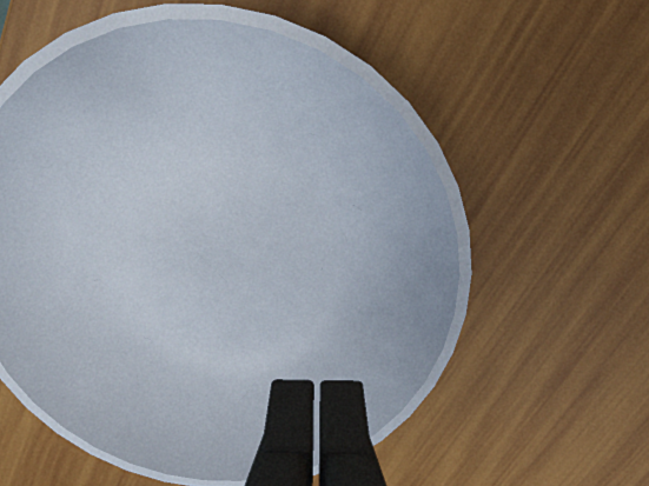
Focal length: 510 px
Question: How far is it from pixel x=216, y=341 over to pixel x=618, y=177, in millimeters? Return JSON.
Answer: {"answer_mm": 134}

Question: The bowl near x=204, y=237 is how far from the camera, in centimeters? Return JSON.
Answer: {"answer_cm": 15.5}

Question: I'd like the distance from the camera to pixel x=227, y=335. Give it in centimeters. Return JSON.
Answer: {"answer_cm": 16.6}

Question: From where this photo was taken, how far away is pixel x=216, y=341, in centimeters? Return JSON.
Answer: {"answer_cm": 16.7}

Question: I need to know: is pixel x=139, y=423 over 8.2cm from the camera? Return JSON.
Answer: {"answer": true}

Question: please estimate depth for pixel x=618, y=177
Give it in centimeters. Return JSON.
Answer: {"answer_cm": 15.4}

